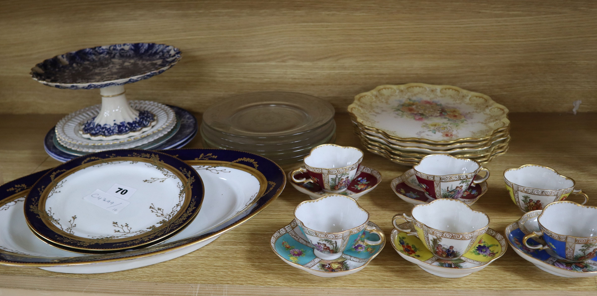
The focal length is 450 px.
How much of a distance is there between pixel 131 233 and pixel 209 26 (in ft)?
1.75

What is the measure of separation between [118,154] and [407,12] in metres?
0.66

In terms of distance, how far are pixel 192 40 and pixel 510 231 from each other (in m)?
0.75

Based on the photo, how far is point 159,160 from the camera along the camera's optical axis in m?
0.77

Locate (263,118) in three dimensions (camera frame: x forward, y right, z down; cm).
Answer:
(95, -7, -6)

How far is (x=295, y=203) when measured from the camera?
0.77 metres

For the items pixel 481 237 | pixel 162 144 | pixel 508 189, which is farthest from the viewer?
pixel 162 144

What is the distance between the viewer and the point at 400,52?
1.02 m

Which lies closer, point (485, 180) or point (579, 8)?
point (485, 180)

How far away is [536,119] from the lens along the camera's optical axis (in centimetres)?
105

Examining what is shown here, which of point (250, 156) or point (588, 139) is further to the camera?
point (588, 139)

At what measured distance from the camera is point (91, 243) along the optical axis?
60 cm

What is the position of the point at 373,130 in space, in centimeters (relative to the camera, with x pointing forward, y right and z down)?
(84, 14, -3)

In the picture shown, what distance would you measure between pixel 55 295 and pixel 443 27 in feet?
2.88

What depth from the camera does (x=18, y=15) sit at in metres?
1.01

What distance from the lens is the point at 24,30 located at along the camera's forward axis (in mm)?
1029

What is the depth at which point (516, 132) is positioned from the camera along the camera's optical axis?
39.1 inches

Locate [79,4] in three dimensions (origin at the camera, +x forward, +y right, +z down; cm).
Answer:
(100, -49, -32)

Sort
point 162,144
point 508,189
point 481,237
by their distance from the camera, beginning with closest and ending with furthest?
point 481,237 → point 508,189 → point 162,144

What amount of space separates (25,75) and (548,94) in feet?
4.05

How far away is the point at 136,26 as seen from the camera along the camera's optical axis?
1.02 meters

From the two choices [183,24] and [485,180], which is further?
[183,24]

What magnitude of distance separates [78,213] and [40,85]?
575 millimetres
